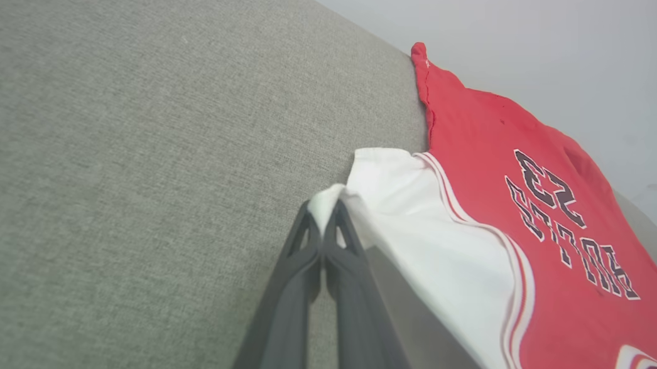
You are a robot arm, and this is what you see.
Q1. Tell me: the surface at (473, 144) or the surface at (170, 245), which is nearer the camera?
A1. surface at (170, 245)

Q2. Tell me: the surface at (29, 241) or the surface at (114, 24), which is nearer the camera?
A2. surface at (29, 241)

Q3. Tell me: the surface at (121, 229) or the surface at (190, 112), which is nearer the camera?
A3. surface at (121, 229)

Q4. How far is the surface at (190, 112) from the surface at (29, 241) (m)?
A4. 0.089

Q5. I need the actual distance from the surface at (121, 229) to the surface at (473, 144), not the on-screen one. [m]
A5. 0.286

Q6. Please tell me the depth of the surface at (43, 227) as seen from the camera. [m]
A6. 0.112

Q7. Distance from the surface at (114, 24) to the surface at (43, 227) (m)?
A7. 0.137

